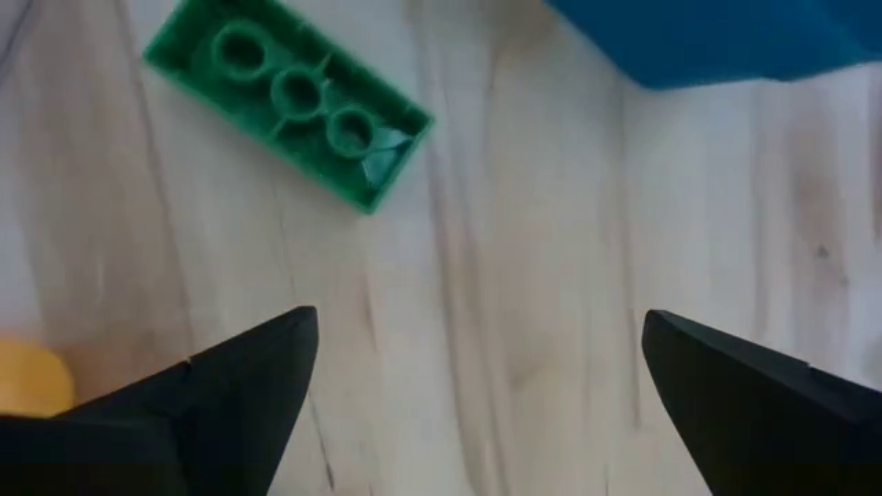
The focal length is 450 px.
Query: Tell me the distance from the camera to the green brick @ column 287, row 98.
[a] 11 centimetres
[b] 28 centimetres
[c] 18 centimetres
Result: a
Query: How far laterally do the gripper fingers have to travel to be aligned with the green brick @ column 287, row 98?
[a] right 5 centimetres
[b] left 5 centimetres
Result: b
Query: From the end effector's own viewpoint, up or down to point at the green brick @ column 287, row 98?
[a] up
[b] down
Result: a
